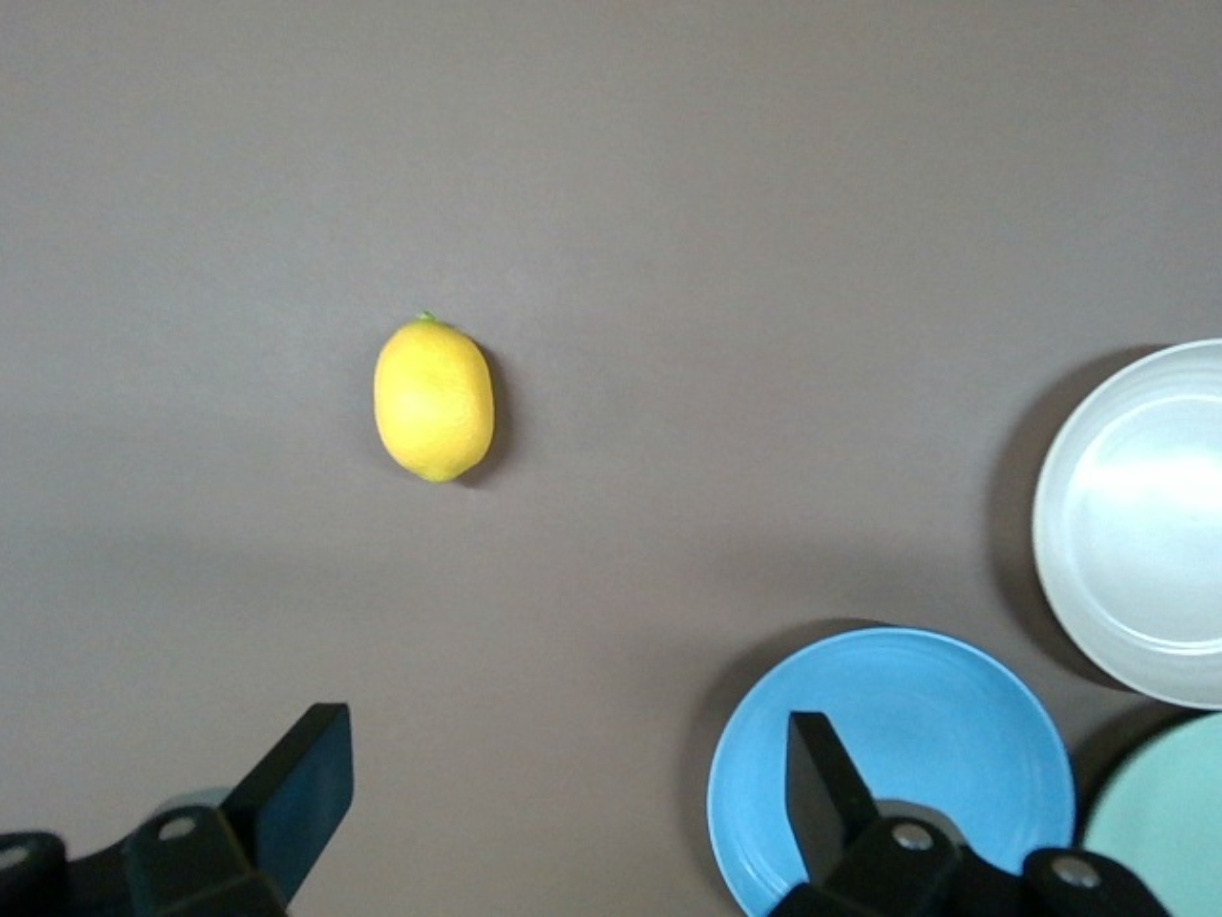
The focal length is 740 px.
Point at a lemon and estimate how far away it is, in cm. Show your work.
Position in the image: (430, 377)
Endpoints: (434, 318), (434, 480)
Size in the image = 480 − 318 = 162 px
True size ≈ 8.6 cm
Depth = focal length × true size / size in the image = 740 × 8.6 / 162 = 39.3 cm
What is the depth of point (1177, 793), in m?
0.412
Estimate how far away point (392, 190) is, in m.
0.429
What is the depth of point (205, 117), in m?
0.433
